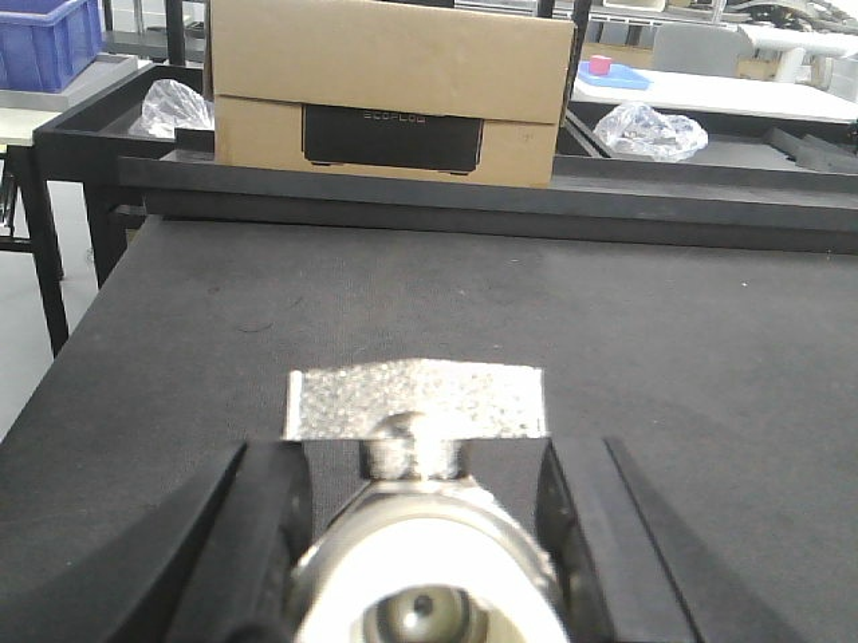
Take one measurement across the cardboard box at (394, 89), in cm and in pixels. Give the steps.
True size: about 44.4 cm
Endpoints: (214, 78), (563, 100)
Size in pixels = sqrt((563 - 214)^2 + (100 - 78)^2) = 350 px
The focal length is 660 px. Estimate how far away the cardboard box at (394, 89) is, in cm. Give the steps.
Distance = focal length * true size / size in pixels = 660 * 44.4 / 350 = 83.7 cm
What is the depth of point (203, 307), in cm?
70.6
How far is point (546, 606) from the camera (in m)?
0.08
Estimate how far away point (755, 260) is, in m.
0.94
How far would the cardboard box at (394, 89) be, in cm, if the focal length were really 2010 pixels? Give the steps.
Distance = focal length * true size / size in pixels = 2010 * 44.4 / 350 = 255.0 cm
